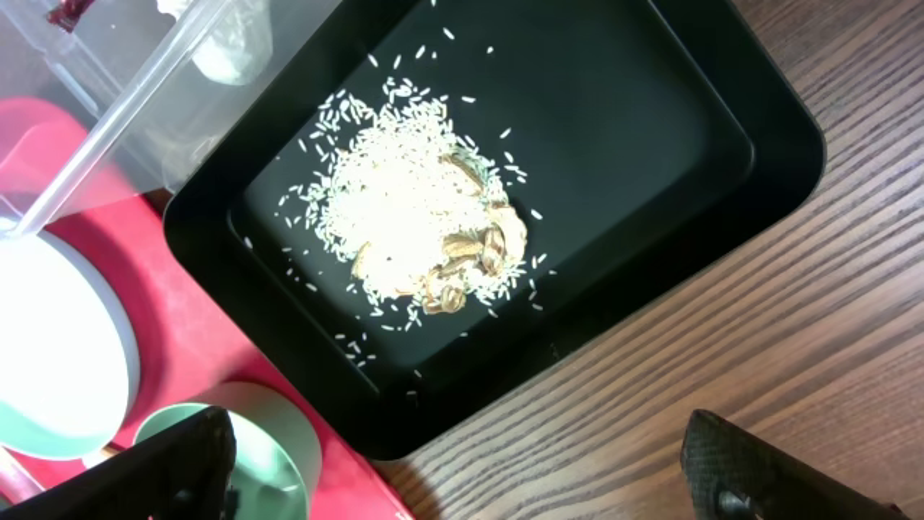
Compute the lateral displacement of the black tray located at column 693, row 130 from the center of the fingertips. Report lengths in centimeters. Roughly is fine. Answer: right 11 centimeters
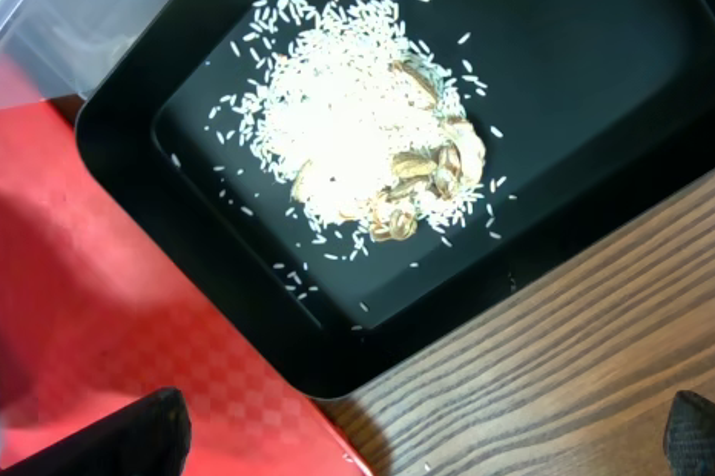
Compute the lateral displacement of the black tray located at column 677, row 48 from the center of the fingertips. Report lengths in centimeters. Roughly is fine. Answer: right 11 centimeters
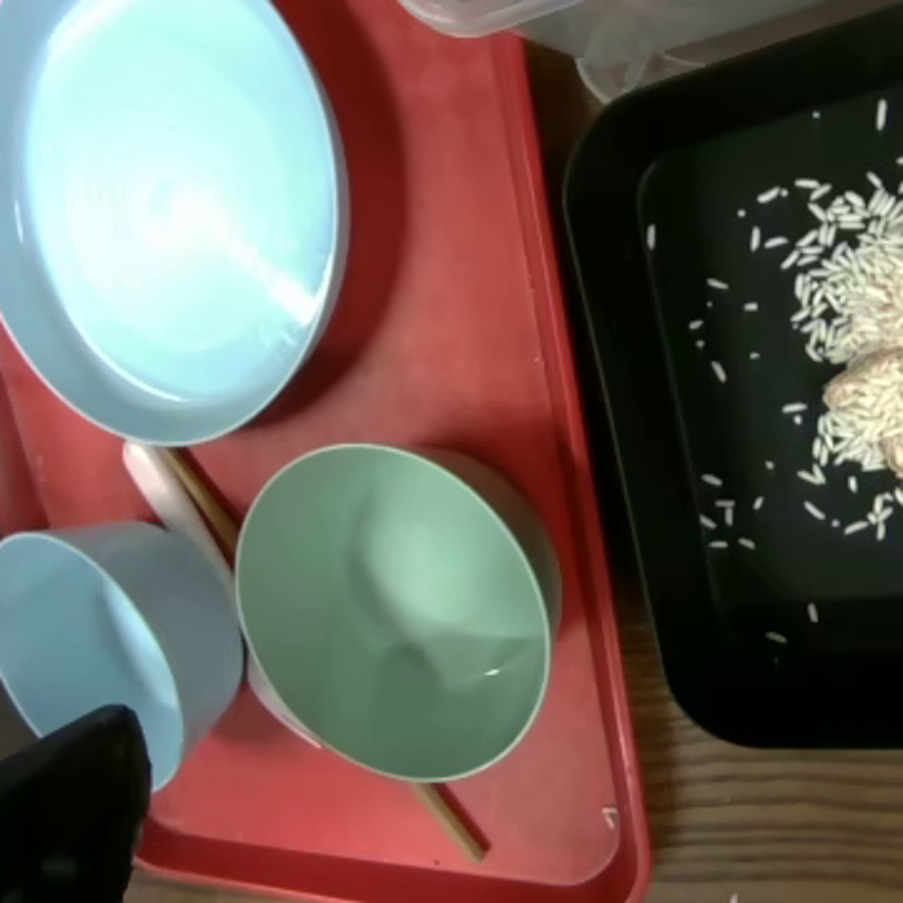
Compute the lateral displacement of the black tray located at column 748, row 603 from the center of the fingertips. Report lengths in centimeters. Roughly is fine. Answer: right 7 centimeters
